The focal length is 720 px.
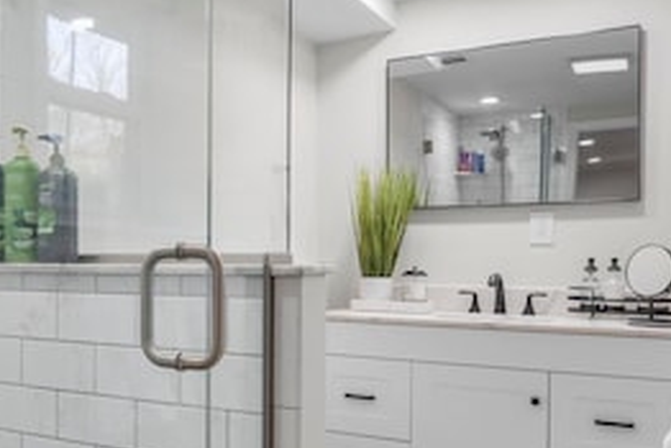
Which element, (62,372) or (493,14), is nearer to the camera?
(62,372)

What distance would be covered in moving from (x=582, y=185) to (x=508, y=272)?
46cm

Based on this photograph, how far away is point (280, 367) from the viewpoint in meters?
1.38

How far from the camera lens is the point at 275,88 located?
211 cm

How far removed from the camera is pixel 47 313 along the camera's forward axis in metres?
1.51

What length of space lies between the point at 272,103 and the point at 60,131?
2.21 ft

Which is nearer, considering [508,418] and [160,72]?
[160,72]

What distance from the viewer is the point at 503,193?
3.36 meters

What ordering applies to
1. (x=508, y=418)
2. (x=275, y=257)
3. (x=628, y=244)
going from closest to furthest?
1. (x=275, y=257)
2. (x=508, y=418)
3. (x=628, y=244)

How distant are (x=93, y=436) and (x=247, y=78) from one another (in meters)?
1.12

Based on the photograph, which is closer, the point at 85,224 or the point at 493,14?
the point at 85,224

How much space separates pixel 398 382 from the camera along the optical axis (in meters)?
2.79

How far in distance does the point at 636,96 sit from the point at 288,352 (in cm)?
234

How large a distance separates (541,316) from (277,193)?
5.54 feet

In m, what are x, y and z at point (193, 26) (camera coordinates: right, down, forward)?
(-0.40, -0.53, 1.96)

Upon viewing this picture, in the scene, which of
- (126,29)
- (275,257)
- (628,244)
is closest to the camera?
(275,257)

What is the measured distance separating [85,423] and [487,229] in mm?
2303

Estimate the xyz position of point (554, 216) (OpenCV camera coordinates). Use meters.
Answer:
(0.89, -0.02, 3.30)

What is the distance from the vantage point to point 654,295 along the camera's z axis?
298 cm

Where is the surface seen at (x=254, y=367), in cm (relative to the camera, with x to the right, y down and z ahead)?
(-16, 28, 138)

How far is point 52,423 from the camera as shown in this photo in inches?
58.3

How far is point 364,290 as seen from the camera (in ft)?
11.1

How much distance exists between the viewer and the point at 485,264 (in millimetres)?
3382
